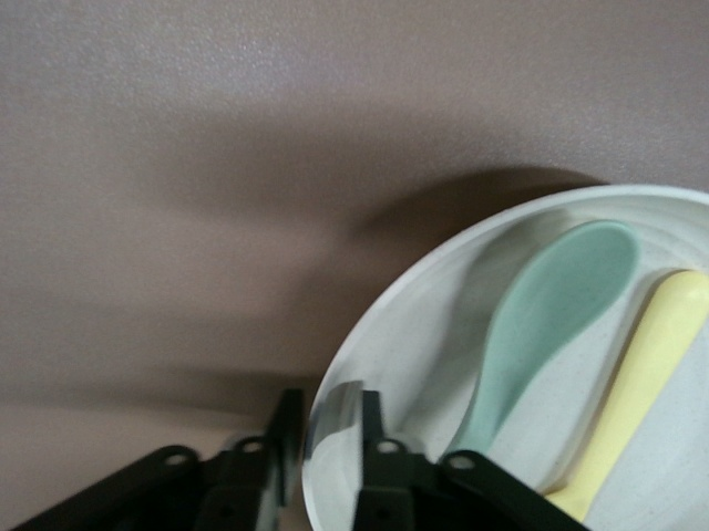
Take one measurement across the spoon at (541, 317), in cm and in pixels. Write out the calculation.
Real size ≈ 7.2 cm
Endpoints: (472, 398), (622, 224)
Apparent size = √((622 - 472)² + (398 - 224)²) = 230 px
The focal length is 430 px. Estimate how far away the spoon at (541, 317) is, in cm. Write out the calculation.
Depth = focal length · real size / apparent size = 430 · 7.2 / 230 = 13.5 cm
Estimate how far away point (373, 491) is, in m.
0.092
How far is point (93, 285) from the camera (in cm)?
14.3
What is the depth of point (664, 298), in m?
0.160
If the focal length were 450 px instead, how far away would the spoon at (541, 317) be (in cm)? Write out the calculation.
Depth = focal length · real size / apparent size = 450 · 7.2 / 230 = 14.1 cm
